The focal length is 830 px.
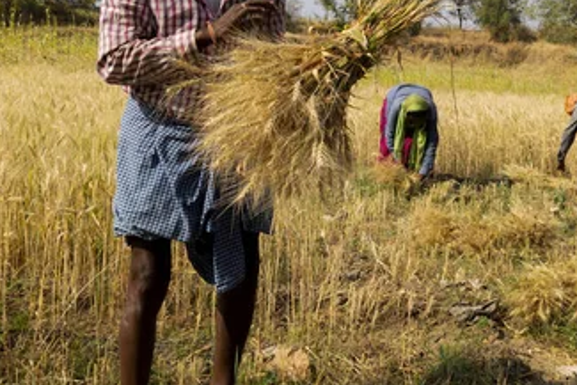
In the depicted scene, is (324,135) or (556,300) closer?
(324,135)

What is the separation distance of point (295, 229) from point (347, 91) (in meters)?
1.98

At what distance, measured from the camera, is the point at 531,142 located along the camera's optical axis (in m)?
8.38

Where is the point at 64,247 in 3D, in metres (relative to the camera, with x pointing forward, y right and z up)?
(3.48, -0.91, -0.22)

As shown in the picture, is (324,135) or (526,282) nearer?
(324,135)

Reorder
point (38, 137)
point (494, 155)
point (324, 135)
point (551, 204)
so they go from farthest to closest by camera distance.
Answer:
point (494, 155) → point (551, 204) → point (38, 137) → point (324, 135)

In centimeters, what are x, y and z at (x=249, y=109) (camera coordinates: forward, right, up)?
(219, -10, 22)

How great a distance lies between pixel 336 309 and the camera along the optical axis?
3.67 meters

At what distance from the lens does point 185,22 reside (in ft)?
7.62

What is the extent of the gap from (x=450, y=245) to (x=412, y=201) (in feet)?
4.52

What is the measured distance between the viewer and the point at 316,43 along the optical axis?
2233 mm

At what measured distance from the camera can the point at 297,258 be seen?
13.6 ft

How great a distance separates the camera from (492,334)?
365cm

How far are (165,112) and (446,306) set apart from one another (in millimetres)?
2114

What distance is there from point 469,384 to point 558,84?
19964 millimetres

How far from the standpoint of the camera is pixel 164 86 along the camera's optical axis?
2294mm

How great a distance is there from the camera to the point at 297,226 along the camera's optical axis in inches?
168

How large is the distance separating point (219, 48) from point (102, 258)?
6.04ft

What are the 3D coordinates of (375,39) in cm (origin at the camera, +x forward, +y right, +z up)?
(222, 23, 41)

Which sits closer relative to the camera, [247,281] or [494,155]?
[247,281]

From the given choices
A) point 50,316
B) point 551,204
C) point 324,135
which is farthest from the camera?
point 551,204

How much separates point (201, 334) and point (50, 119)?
91.5 inches

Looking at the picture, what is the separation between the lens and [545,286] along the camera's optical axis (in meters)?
3.77
